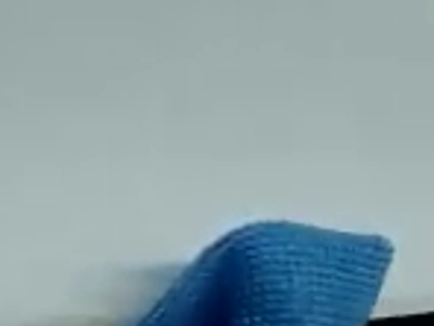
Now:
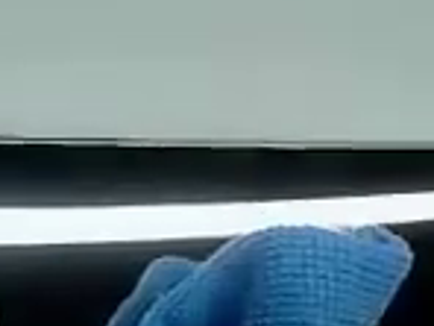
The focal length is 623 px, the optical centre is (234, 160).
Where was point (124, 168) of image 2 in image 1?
out of view
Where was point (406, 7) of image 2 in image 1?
out of view
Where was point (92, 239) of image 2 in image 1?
out of view
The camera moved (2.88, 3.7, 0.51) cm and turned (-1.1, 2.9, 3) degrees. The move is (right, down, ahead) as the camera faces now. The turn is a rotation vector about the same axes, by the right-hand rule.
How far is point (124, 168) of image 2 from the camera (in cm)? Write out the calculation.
Match in image 1: out of view, so can't triangulate
Depth ≈ 14.1 cm
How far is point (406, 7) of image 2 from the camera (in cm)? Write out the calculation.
Match in image 1: out of view, so can't triangulate
Depth ≈ 20.6 cm
